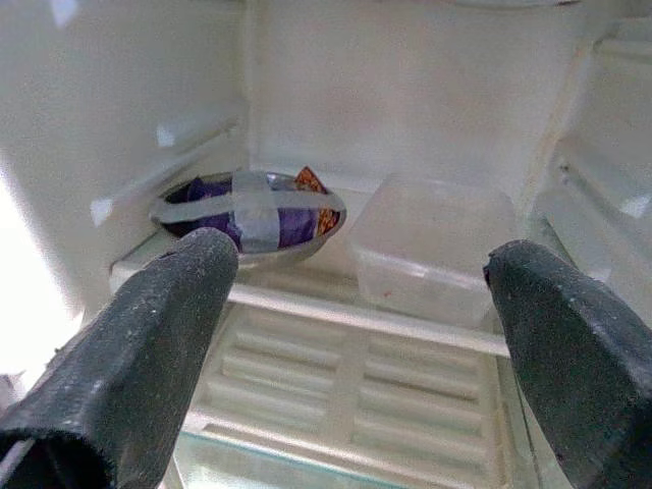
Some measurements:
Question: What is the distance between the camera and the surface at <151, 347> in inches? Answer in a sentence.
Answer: Seen from the camera, the surface at <151, 347> lies at a depth of 2.5 in.

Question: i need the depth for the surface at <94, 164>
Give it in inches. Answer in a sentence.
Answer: The camera sees the surface at <94, 164> at a depth of 10.6 in.

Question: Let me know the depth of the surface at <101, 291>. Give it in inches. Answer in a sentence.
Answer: The distance between the lens and the surface at <101, 291> is 11.6 in.

